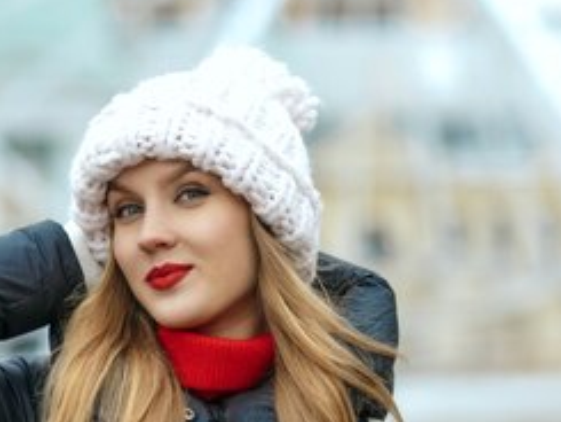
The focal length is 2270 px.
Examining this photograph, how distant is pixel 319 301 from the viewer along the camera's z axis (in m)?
2.01

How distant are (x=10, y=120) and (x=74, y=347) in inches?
1187

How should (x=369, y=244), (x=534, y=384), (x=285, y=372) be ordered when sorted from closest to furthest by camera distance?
(x=285, y=372) < (x=534, y=384) < (x=369, y=244)

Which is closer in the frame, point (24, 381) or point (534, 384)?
point (24, 381)

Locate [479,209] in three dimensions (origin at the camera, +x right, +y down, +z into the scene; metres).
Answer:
(3.30, -0.02, 37.58)

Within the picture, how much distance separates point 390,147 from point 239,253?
3467 centimetres

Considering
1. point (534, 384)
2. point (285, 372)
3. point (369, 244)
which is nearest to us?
point (285, 372)

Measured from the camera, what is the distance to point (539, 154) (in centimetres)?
3734

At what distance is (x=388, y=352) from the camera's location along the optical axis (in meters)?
2.00

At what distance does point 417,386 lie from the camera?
29111mm

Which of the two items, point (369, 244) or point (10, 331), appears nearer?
point (10, 331)

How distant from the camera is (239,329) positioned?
2.07 meters

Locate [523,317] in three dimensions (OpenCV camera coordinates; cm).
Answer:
(366, 161, 3411)

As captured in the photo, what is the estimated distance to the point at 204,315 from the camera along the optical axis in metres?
2.03

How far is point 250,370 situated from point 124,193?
0.69 ft

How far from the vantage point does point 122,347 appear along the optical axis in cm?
203

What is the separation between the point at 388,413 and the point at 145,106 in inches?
13.8

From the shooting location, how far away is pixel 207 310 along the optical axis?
2027 millimetres

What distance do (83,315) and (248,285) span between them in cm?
15

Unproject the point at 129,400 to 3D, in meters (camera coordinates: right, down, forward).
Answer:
(-0.13, 0.16, 1.96)

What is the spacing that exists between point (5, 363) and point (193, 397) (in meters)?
0.23

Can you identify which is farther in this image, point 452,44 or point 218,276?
point 452,44

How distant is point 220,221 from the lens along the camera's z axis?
2045 millimetres
